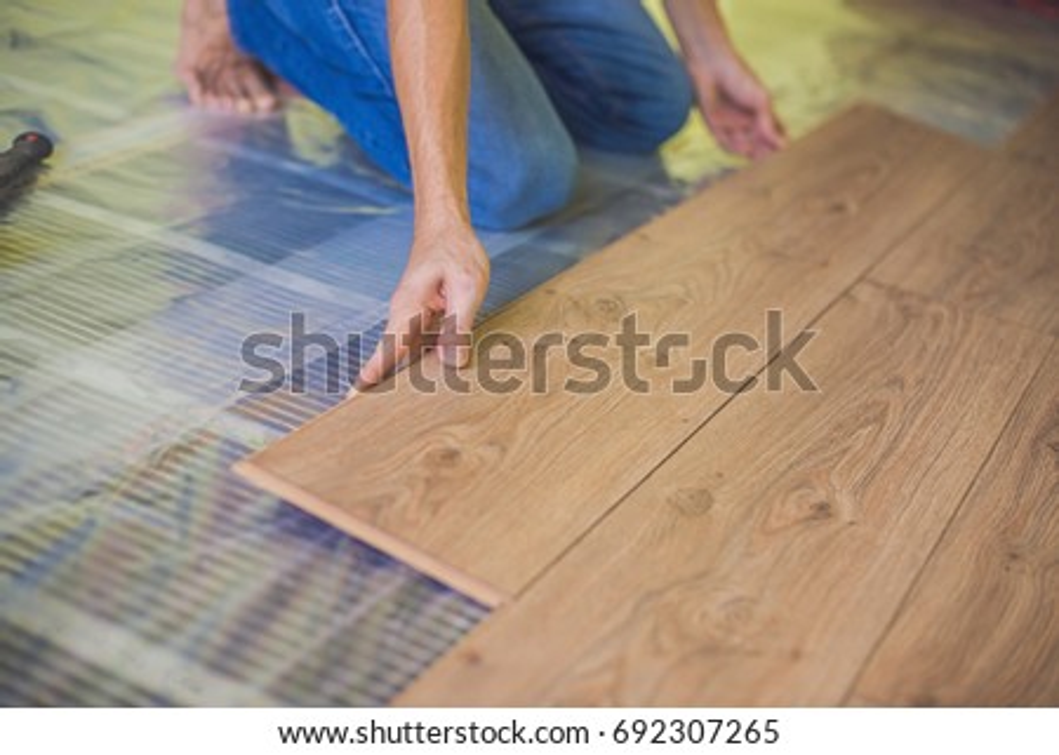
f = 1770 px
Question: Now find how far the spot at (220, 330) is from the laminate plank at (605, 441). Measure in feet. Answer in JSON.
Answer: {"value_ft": 1.5}

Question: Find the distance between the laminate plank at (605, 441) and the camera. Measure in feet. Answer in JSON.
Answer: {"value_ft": 5.6}

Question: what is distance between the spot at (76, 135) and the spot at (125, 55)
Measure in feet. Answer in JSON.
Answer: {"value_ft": 1.0}

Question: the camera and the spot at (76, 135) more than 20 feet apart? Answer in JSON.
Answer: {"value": false}

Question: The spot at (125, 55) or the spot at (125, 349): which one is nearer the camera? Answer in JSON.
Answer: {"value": "spot at (125, 349)"}

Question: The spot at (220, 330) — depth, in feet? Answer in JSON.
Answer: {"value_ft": 6.1}

